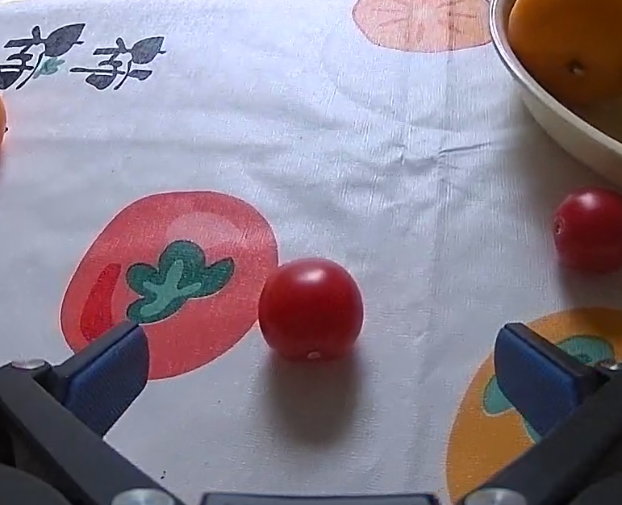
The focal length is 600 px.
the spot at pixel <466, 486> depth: 15.5 centimeters.
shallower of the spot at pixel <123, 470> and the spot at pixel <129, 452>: The spot at pixel <123, 470>.
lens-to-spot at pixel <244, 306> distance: 20.1 centimeters.
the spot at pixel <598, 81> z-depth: 21.2 centimeters.
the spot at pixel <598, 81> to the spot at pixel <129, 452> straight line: 21.5 centimeters.
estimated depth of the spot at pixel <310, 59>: 29.2 centimeters.
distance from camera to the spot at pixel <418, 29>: 30.3 centimeters.
